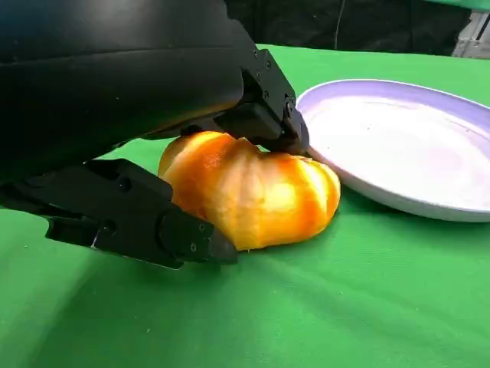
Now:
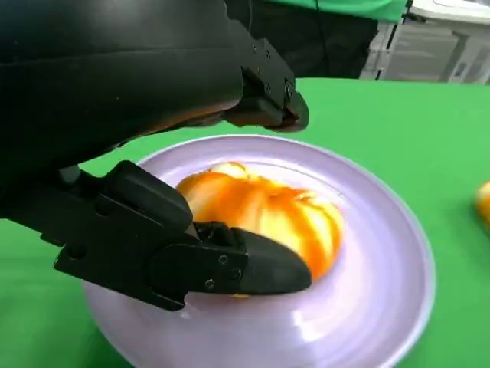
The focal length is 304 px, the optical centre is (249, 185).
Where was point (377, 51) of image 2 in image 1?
[465, 41]
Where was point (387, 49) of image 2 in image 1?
[477, 40]
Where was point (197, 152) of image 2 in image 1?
[346, 89]
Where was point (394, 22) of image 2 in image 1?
[488, 12]
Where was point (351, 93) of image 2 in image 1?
[455, 67]
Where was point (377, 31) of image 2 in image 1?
[469, 21]
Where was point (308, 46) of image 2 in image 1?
[394, 34]
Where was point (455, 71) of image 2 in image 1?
out of view
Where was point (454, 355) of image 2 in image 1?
out of view
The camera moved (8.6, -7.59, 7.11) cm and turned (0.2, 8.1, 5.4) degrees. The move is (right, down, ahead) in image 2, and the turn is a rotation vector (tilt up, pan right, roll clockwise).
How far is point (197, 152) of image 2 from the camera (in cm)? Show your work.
Same point in image 1: (346, 89)
Lens distortion: small
With the camera's turn undone = (346, 89) rotated by (-0.2, -8.1, -5.4) degrees = (291, 87)
Disparity in x = 291 - 197 = 94 px
Pixels from centre = 291 - 249 = 42 px
Depth = (focal length * move right - pixels from centre * move ahead) / disparity = (304 * 8.6 - 42 * 7.11) / 94 = (2614.4 - 298.62) / 94 = 2315.78 / 94 = 24.6 cm
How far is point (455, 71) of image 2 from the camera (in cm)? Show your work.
Same point in image 1: out of view, so can't triangulate
Depth by eye: about 104.1 cm
